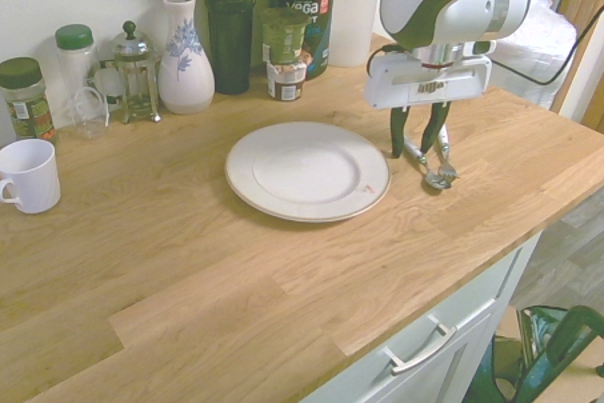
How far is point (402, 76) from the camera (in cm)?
78.4
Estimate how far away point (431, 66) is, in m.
0.77
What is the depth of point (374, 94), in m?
0.79
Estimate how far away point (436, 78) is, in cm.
79.8
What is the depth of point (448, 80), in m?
0.80
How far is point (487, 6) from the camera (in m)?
0.62
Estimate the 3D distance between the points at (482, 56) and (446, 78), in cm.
5.8
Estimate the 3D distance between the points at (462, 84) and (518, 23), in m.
0.18
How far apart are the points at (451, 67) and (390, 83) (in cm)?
9.9
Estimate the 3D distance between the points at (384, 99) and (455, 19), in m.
0.19
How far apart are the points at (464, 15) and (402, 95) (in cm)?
19.4
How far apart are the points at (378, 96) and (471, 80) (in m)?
0.15
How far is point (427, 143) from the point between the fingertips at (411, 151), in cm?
2.9
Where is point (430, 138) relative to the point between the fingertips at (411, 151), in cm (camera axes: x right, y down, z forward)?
2.6, -2.2, -1.4
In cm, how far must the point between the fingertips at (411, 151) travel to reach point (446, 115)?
8.1
